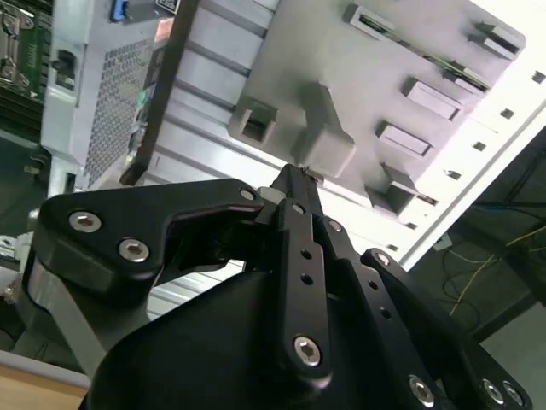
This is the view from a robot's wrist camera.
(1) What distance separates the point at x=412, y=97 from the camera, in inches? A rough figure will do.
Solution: Close to 13 in.
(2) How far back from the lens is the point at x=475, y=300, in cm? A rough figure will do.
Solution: About 161 cm.
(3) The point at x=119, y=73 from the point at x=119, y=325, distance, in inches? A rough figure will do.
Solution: 8 in or so.
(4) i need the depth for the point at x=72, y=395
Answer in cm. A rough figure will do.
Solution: Depth: 86 cm.
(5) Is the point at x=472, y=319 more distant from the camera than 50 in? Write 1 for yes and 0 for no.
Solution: 1
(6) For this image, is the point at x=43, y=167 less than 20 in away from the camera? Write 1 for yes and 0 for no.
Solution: 1
